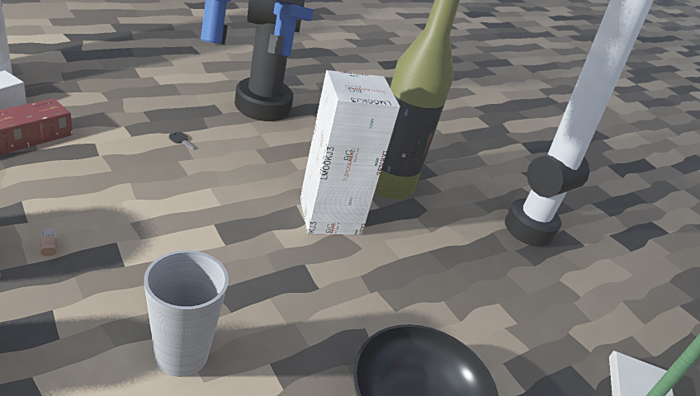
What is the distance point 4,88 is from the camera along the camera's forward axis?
2.587ft

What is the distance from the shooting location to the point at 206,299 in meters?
0.542

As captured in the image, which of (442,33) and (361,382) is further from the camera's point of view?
(442,33)

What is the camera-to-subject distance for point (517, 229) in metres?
0.812

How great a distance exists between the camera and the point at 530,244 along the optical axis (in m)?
0.813

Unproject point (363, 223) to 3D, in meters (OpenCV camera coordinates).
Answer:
(0.017, 0.032, 0.743)

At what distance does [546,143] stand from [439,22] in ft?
1.540

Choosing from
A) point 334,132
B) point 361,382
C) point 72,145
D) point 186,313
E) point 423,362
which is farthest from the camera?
point 72,145

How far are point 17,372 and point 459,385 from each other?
40.8 centimetres

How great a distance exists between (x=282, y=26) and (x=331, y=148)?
0.607 feet

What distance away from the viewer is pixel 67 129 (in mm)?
783

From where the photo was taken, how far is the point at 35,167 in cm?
72.6

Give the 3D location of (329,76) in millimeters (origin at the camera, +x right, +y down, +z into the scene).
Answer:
(-23, -139, 665)

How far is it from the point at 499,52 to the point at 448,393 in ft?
3.417

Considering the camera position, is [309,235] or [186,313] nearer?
[186,313]

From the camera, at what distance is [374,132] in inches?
25.93

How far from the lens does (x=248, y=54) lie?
1112 mm
